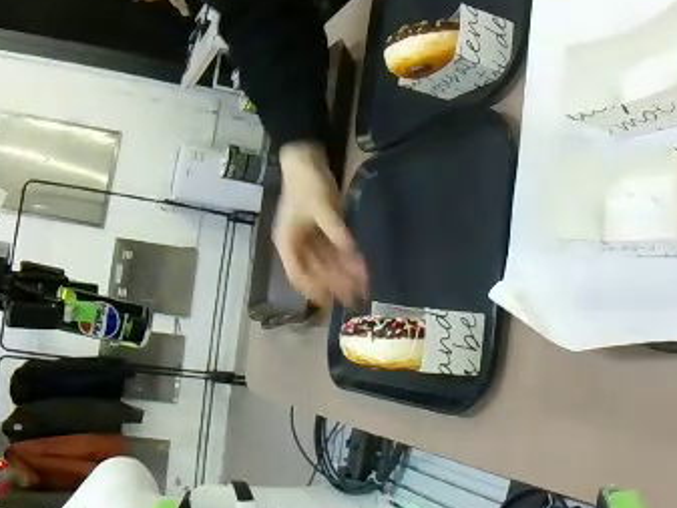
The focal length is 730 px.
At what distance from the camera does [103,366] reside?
13.278 feet

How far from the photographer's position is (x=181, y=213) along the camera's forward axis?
4.360 metres

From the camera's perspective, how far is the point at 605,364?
1.466 ft

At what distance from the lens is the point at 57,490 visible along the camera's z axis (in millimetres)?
3883

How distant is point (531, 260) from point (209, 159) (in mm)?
4087

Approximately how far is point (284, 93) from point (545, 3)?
1.169ft

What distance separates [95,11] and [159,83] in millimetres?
646

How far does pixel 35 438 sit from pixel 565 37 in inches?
159.39

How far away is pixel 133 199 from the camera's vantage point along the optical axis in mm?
4281

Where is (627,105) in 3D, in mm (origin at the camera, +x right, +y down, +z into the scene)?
(174, -93, 416)

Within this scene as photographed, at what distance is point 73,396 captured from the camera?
3.937m

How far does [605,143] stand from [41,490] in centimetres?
415.8

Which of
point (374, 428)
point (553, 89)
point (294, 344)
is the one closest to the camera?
point (553, 89)

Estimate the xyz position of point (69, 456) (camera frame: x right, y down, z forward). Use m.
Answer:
(-1.552, 1.135, 3.897)

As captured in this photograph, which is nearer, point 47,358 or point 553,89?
point 553,89

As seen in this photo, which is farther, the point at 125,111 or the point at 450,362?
the point at 125,111

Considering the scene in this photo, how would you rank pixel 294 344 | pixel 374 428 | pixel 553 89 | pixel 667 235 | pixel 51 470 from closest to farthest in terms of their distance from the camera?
pixel 667 235 < pixel 553 89 < pixel 374 428 < pixel 294 344 < pixel 51 470

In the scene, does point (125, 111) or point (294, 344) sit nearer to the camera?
point (294, 344)

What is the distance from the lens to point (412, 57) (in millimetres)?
621

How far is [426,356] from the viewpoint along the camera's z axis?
571 millimetres

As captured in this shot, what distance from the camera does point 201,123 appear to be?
443.4cm

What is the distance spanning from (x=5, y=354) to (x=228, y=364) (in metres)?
1.350

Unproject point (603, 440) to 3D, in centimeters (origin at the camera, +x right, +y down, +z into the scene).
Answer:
(16.9, 11.8, 43.6)
